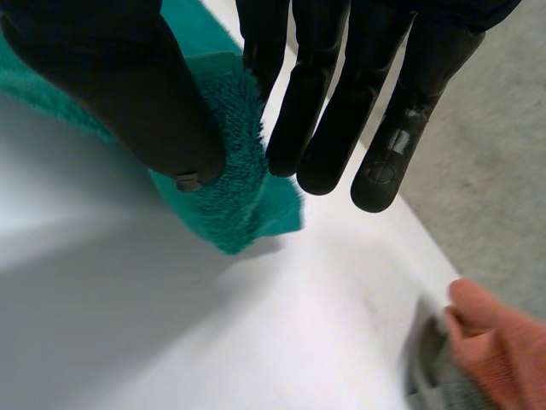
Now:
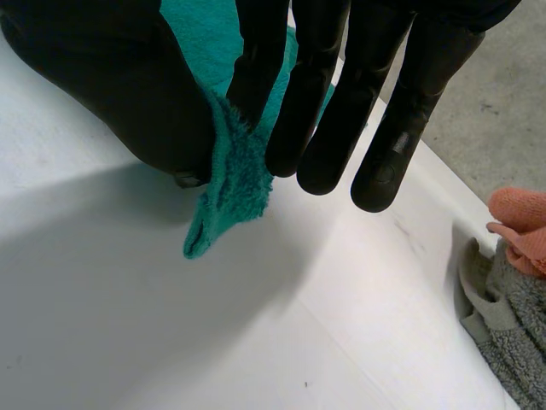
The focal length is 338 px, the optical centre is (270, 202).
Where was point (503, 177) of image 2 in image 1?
[475, 249]
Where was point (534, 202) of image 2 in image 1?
[479, 303]
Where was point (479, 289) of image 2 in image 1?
[426, 368]
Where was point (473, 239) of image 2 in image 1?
[433, 316]
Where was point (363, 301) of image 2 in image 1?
[324, 379]
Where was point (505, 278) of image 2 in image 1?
[448, 364]
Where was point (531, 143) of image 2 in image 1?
[501, 223]
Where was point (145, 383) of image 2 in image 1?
out of view
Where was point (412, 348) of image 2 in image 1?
out of view
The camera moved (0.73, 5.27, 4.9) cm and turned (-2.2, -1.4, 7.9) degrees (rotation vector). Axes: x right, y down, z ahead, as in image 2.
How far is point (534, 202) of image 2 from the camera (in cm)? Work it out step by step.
In image 1: (479, 303)
Lens distortion: small
Corrected for the turn = (479, 303) rotated by (2.2, 1.4, -7.9) degrees = (500, 260)
Parallax in y = 260 − 202 = 58 px
Pixels from centre = 260 − 202 = 58 px
Depth = (focal length × move down − pixels from centre × move ahead) / parallax = (338 × 5.27 − 58 × 4.9) / 58 = (1781.26 − 284.2) / 58 = 1497.06 / 58 = 25.8 cm
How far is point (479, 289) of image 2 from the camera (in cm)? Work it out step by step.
In image 1: (426, 368)
Lens distortion: small
Corrected for the turn = (426, 368) rotated by (2.2, 1.4, -7.9) degrees = (454, 331)
Parallax in y = 331 − 289 = 42 px
Pixels from centre = 331 − 202 = 129 px
Depth = (focal length × move down − pixels from centre × move ahead) / parallax = (338 × 5.27 − 129 × 4.9) / 42 = (1781.26 − 632.1) / 42 = 1149.16 / 42 = 27.4 cm
